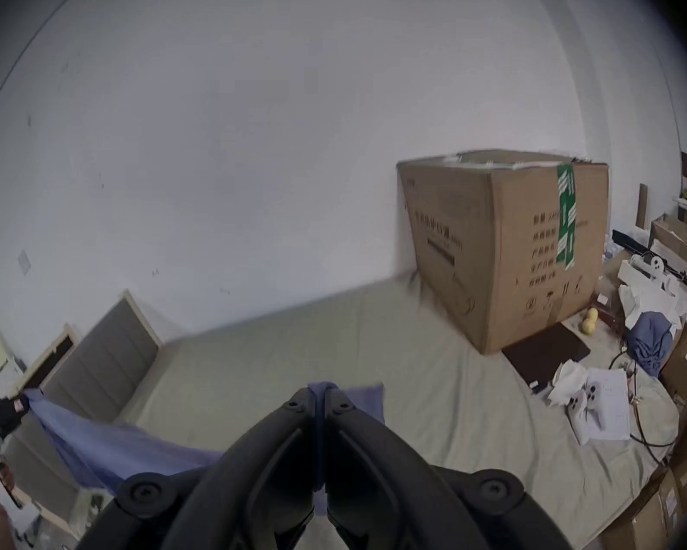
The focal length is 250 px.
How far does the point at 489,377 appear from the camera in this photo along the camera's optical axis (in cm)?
54.9

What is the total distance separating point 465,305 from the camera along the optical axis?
0.701 metres

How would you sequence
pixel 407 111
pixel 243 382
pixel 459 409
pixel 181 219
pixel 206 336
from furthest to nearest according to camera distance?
1. pixel 206 336
2. pixel 181 219
3. pixel 407 111
4. pixel 243 382
5. pixel 459 409

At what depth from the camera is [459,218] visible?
1.995 feet

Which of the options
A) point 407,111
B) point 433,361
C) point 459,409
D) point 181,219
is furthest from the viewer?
point 181,219

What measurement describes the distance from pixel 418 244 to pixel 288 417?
1.045 meters

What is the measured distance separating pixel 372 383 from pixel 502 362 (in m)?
0.379

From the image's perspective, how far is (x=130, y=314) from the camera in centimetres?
97.8

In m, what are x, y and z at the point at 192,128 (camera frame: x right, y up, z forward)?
(-0.602, 0.622, 0.775)

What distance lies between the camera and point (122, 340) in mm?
864

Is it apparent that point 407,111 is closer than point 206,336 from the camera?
Yes

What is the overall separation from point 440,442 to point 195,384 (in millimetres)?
871

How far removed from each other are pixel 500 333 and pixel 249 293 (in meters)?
1.043

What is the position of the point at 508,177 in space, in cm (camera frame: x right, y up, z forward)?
(34.4, 20.1, 41.4)

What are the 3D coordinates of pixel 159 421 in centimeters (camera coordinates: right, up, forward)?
(-66.8, -53.8, 62.0)

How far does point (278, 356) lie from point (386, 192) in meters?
0.791

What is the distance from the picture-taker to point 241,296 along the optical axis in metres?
1.124

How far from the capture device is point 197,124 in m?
0.772

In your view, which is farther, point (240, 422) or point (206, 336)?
point (206, 336)

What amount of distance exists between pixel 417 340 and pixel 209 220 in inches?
37.79

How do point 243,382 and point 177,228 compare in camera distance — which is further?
point 177,228

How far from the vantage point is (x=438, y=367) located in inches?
24.99

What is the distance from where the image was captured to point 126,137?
2.328 ft
